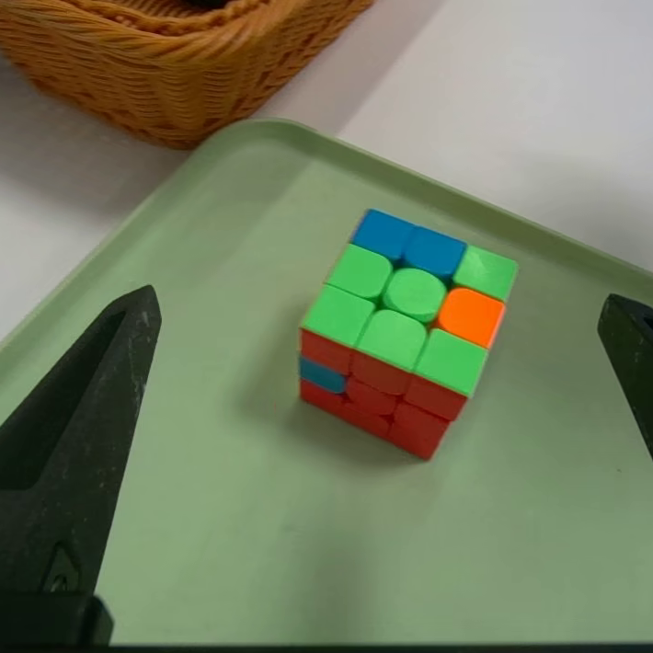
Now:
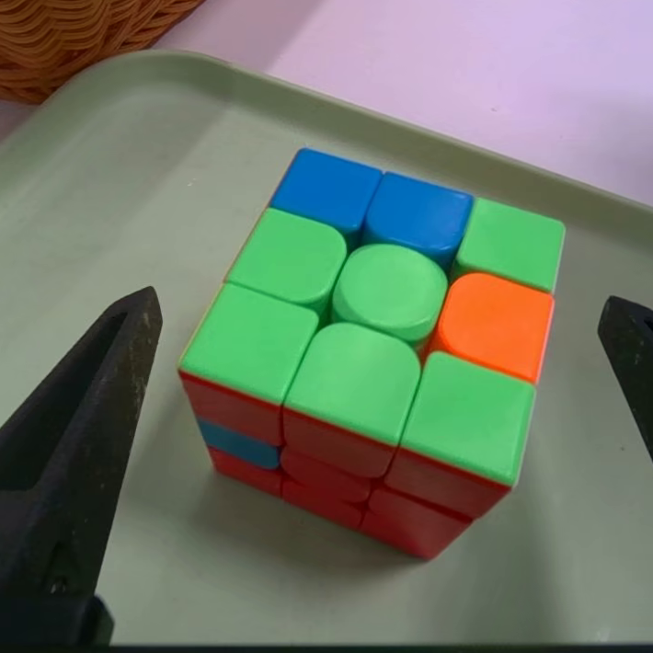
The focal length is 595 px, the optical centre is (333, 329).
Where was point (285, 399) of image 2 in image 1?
[355, 346]
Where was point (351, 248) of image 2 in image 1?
[394, 269]
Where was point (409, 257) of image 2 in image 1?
[426, 276]
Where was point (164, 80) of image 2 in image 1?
[269, 138]
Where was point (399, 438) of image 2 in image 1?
[413, 370]
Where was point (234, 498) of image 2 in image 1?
[310, 416]
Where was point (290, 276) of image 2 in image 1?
[360, 282]
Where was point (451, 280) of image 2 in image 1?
[448, 290]
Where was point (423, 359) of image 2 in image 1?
[429, 331]
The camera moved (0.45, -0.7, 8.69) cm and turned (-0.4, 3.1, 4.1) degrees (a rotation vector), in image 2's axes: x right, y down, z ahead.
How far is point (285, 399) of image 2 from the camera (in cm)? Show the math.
Match in image 1: (355, 346)
Lens distortion: small
Without the rotation = (355, 346) rotated by (0.4, -3.1, -4.1) degrees = (324, 341)
Shift in y = 341 − 399 = -58 px
Pixels from centre = 341 − 329 = 12 px
Depth = (focal length × move down − pixels from centre × move ahead) / shift = (595 × (-0.7) − 12 × 8.69) / (-58) = (-416.5 − 104.28) / (-58) = -520.78 / (-58) = 9.0 cm
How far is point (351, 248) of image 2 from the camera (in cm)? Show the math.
Match in image 1: (394, 269)
Lens distortion: small
Without the rotation = (394, 269) rotated by (0.4, -3.1, -4.1) degrees = (357, 262)
Shift in y = 262 − 248 = 14 px
Pixels from centre = 262 − 329 = -67 px
Depth = (focal length × move down − pixels from centre × move ahead) / shift = (595 × (-0.7) − (-67) × 8.69) / 14 = (-416.5 − (-582.23)) / 14 = 165.73 / 14 = 11.8 cm
